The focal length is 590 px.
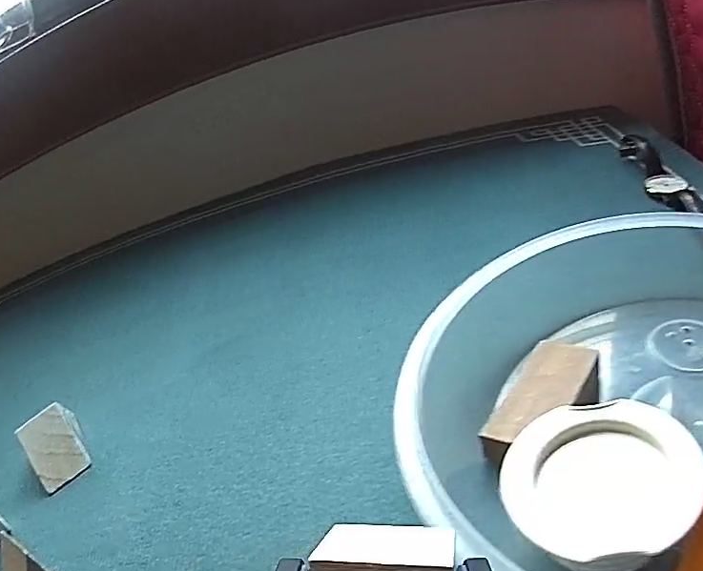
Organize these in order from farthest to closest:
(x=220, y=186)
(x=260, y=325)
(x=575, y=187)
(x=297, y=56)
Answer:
1. (x=220, y=186)
2. (x=297, y=56)
3. (x=575, y=187)
4. (x=260, y=325)

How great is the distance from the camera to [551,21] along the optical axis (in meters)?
0.493

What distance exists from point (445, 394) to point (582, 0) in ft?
1.469

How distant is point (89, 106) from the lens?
0.518 meters

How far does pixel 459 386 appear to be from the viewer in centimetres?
23.1

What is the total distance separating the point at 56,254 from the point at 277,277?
1.115ft

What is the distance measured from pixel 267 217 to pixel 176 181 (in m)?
0.135

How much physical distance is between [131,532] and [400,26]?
18.05 inches

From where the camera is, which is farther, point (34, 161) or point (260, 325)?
point (34, 161)

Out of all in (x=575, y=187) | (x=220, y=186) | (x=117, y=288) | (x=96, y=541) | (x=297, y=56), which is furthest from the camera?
(x=220, y=186)

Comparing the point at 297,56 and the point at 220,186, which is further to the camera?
the point at 220,186

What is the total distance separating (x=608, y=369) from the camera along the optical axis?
23.4 centimetres

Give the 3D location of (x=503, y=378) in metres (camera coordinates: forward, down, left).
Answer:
(0.246, 0.039, -0.066)

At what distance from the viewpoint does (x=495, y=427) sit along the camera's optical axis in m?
0.207

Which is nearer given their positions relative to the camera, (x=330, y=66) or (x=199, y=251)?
(x=199, y=251)

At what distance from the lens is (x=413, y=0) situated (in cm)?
48.5

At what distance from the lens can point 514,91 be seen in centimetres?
52.9

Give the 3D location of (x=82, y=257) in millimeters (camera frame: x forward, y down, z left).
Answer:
(572, -40, 279)

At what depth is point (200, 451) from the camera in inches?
10.52

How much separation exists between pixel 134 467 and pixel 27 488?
0.262 ft

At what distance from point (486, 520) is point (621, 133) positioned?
1.333 ft

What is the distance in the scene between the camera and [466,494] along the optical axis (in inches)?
7.24

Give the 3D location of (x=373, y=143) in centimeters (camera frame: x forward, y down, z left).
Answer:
(55.5, -13.8, -1.9)
